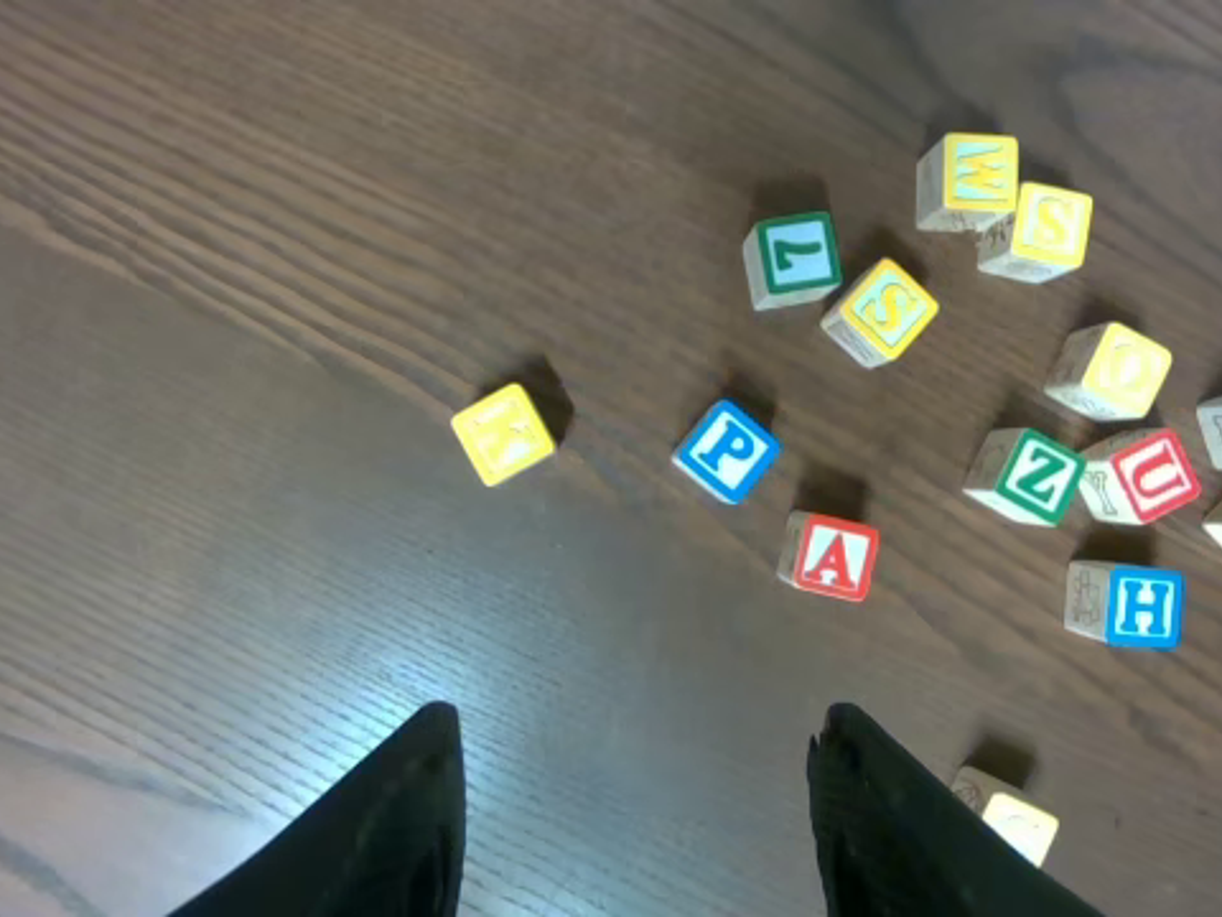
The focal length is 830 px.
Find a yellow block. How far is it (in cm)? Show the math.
Pixel: (1052, 207)
Endpoints: (1017, 218), (1087, 232)
Apparent size = √((1087 − 1017)² + (232 − 218)²) = 71 px
Physical size ≈ 2.9 cm
Distance = focal length × physical size / apparent size = 830 × 2.9 / 71 = 33.9 cm
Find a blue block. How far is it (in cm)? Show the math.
Pixel: (724, 457)
Endpoints: (695, 426), (759, 477)
Apparent size = √((759 − 695)² + (477 − 426)²) = 82 px
Physical size ≈ 3.1 cm
Distance = focal length × physical size / apparent size = 830 × 3.1 / 82 = 31.4 cm
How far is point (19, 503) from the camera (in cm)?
33.8
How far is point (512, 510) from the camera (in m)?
0.35
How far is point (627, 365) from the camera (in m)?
0.35
